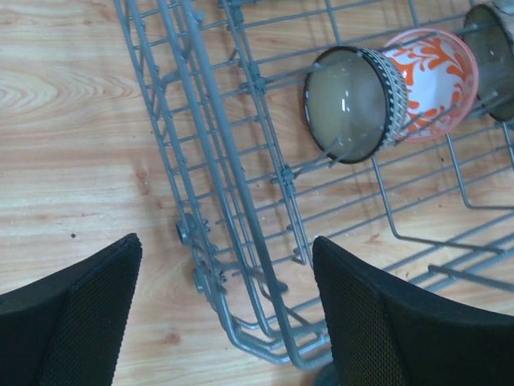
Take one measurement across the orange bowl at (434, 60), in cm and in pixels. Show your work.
Physical size ≈ 10.8 cm
Edge pixels: (426, 27), (442, 134)
Apparent size = √((442 - 426)² + (134 - 27)²) = 108 px
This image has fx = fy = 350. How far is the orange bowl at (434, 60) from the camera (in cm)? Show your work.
Distance from the camera = focal length × physical size / apparent size = 350 × 10.8 / 108 = 35.0 cm
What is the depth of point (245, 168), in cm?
38.7
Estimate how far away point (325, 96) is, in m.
0.350
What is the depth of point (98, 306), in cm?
10.0
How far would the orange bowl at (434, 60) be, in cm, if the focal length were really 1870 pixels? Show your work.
Distance from the camera = focal length × physical size / apparent size = 1870 × 10.8 / 108 = 187.0 cm
